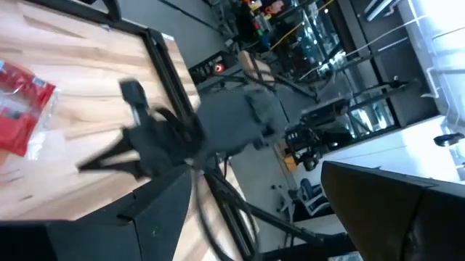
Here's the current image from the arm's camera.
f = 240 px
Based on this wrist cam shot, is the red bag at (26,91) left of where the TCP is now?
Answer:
Yep
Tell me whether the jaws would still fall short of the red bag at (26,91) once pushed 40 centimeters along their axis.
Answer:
Nope
